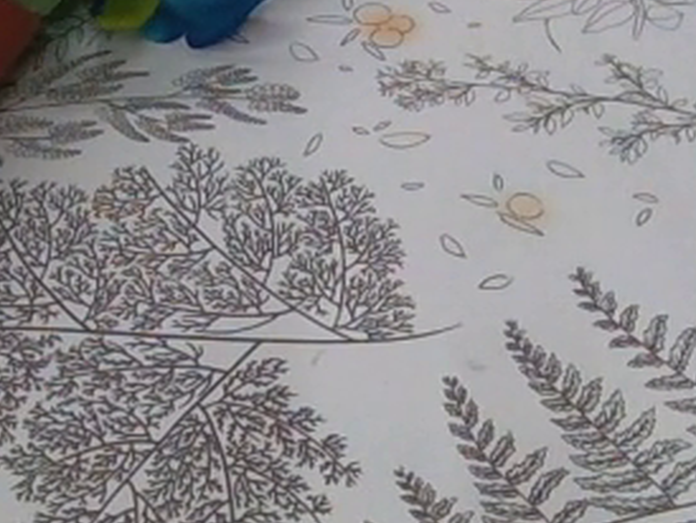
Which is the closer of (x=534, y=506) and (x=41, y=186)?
(x=534, y=506)

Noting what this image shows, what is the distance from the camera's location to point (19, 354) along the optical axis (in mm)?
195

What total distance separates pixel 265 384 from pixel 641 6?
14.4cm

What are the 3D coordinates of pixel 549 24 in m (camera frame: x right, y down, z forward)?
(0.051, -0.061, 0.255)

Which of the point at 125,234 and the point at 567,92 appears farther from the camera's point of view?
the point at 567,92

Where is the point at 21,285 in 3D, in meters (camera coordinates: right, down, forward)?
(-0.069, 0.005, 0.206)

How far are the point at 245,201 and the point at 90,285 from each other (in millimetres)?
39

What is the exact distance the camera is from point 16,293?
0.670ft

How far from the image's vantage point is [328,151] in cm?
22.9

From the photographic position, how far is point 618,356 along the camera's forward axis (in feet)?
0.645

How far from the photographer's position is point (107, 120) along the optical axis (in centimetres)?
23.4

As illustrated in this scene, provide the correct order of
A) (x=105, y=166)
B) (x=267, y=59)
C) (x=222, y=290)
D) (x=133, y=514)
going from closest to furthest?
(x=133, y=514) < (x=222, y=290) < (x=105, y=166) < (x=267, y=59)

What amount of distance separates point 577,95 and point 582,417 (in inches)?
3.37

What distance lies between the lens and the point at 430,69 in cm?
24.5

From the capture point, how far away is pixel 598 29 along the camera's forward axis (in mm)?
253

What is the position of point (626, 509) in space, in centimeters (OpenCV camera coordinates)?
(4.7, 4.2, 17.9)

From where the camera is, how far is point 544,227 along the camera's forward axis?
215mm

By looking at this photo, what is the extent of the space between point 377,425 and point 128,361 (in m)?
0.050

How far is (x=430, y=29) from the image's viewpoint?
0.254 meters

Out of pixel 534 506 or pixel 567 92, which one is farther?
pixel 567 92

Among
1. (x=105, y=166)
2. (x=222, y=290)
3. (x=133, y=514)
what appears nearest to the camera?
(x=133, y=514)

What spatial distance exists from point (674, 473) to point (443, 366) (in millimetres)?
44

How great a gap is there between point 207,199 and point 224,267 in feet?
0.064
